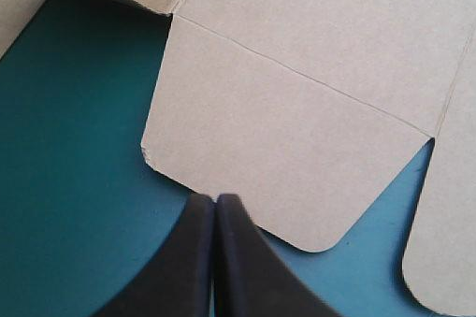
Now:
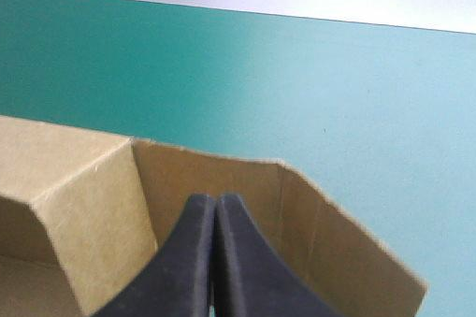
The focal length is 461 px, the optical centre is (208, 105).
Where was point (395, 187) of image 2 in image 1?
out of view
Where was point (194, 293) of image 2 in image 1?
on the gripper
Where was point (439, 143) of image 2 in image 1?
out of view
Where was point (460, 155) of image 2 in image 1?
out of view
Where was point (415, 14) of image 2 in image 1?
out of view
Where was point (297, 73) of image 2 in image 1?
out of view
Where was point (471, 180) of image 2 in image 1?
out of view
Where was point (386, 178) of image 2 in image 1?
out of view
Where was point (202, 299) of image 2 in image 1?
on the gripper
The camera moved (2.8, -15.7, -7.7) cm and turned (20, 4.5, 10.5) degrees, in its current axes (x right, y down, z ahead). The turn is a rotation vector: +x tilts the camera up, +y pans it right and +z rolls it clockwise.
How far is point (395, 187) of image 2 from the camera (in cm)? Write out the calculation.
In image 1: out of view, so can't triangulate
Depth by eye ≈ 49.3 cm
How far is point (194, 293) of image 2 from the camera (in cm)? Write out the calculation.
In image 1: it moves with the camera, so can't triangulate
Depth by eye ≈ 7.5 cm
